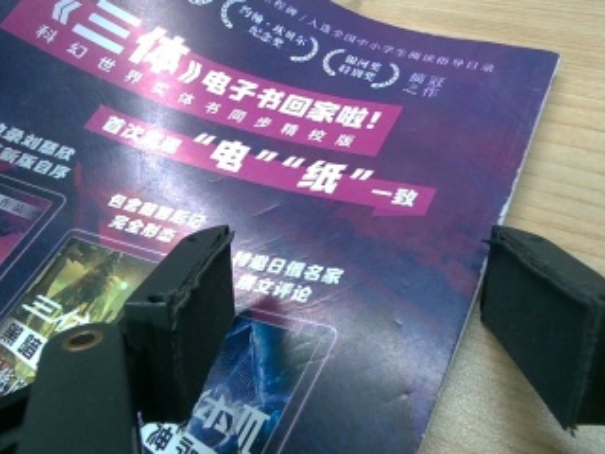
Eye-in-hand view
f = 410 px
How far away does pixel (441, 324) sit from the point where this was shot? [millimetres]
I'd estimate 95 millimetres.
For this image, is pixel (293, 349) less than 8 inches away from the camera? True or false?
True.
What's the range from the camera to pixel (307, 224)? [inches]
About 4.6 inches.
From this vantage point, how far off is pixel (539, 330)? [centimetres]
Roughly 6.8 centimetres.
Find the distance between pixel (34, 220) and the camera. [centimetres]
I'd say 13.6 centimetres.
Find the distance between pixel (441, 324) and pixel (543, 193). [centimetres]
Around 5.4 centimetres, point to point.
